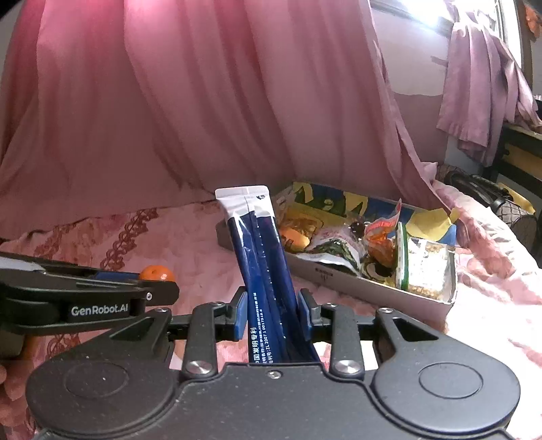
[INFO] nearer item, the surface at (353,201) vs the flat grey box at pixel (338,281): the flat grey box at pixel (338,281)
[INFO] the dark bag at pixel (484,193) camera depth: 457 mm
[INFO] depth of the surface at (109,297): 97 mm
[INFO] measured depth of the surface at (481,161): 617 mm
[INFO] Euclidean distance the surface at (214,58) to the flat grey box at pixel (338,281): 513 mm
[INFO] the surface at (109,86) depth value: 444 mm
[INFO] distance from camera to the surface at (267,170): 590 mm
